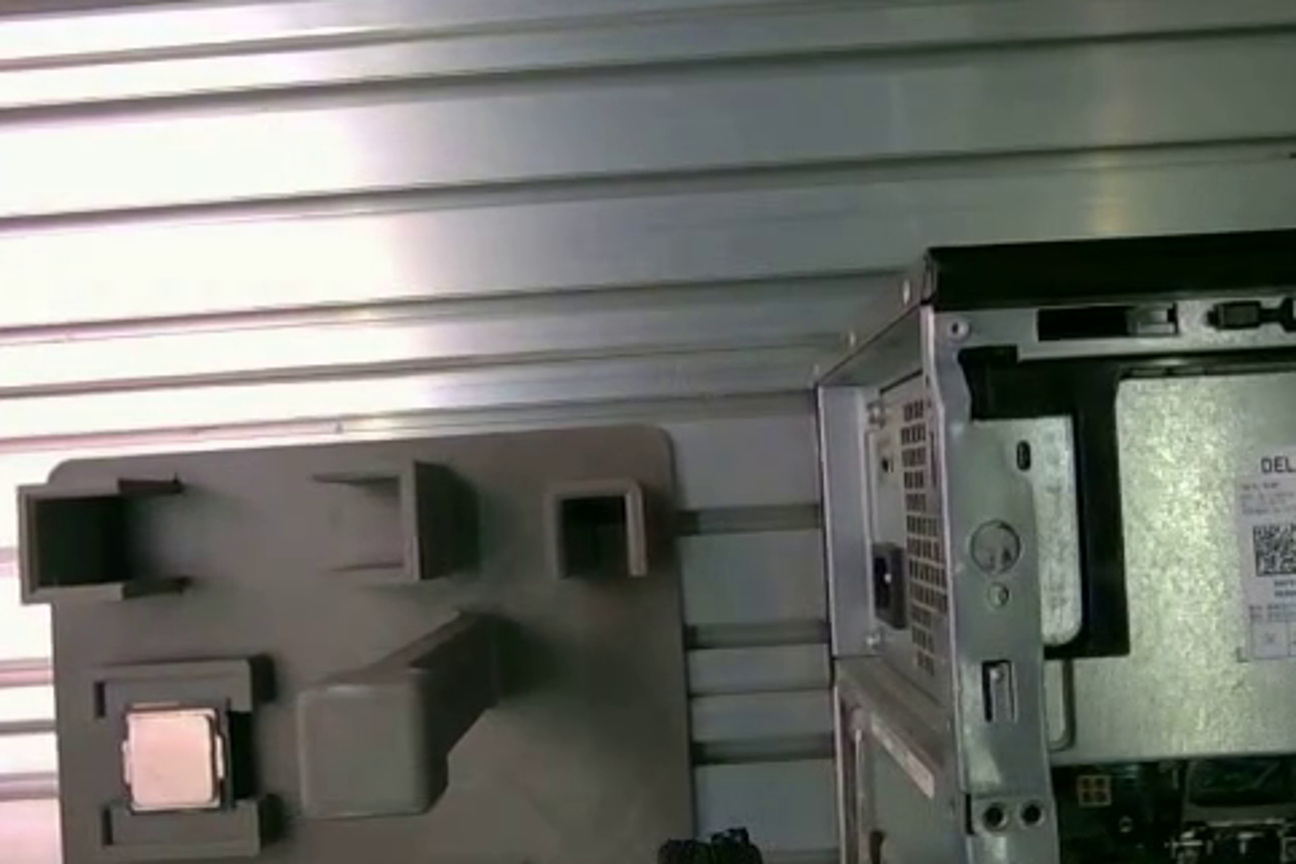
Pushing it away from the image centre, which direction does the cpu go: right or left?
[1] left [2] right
[1] left
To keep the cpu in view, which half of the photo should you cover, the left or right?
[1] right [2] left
[1] right
